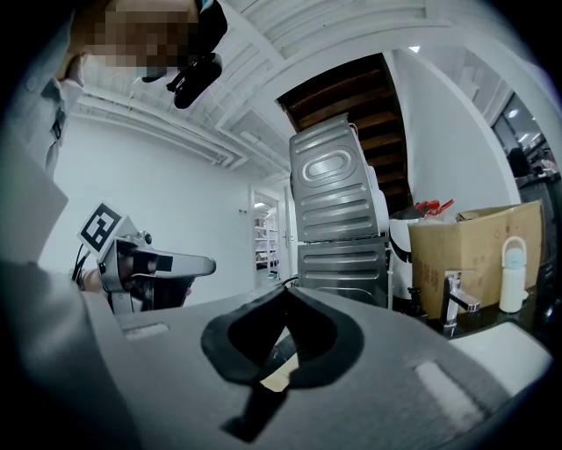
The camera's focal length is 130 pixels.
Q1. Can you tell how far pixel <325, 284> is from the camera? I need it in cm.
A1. 71.3 centimeters.

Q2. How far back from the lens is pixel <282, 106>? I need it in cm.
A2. Approximately 130.9 centimeters.

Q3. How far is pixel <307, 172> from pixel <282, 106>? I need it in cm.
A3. approx 116.6 centimeters

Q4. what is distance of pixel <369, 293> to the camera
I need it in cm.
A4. 57.1 centimeters, roughly.

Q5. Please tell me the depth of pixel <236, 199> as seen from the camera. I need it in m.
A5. 2.324 meters or so.

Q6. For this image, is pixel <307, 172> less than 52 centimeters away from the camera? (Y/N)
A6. N

